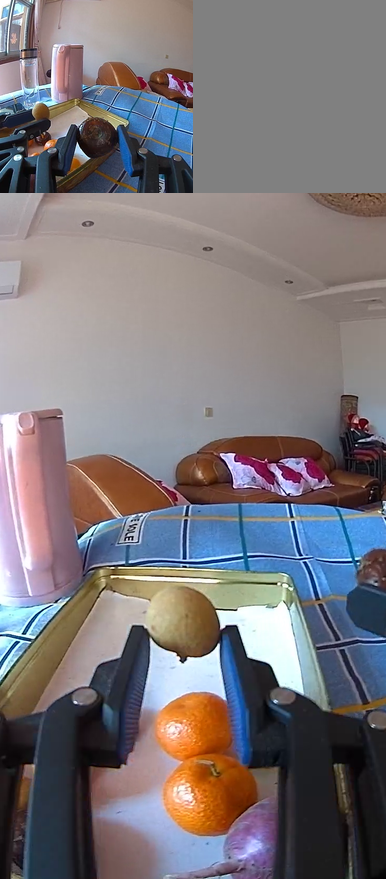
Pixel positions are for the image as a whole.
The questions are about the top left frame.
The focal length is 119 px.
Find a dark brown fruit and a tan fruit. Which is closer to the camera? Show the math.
Dark brown fruit: pixel (97, 137), depth ≈ 10.7 cm
Tan fruit: pixel (40, 112), depth ≈ 15.1 cm
Comparison: 10.7 < 15.1
Closer to the camera: dark brown fruit
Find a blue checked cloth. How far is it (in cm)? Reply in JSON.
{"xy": [172, 124], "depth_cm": 31.3}
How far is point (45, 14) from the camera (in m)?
1.954
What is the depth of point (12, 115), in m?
0.135
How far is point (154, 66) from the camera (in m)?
2.490
